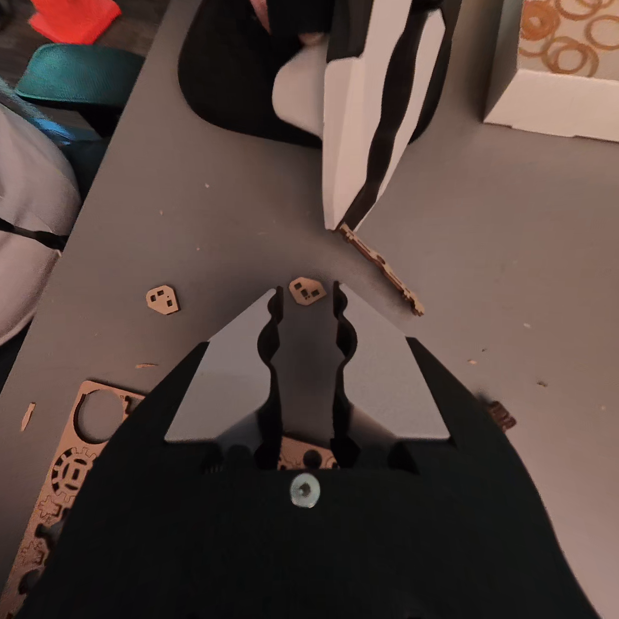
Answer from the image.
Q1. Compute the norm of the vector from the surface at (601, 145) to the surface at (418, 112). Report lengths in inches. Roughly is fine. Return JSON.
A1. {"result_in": 5}

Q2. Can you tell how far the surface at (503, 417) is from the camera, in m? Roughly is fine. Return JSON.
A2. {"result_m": 0.14}

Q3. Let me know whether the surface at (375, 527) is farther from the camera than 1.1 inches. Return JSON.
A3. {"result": true}

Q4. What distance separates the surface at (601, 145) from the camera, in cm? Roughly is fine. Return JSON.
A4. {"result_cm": 17}

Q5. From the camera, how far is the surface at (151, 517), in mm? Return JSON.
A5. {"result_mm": 47}

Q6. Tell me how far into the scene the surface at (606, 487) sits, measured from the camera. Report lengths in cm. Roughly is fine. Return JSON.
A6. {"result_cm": 14}

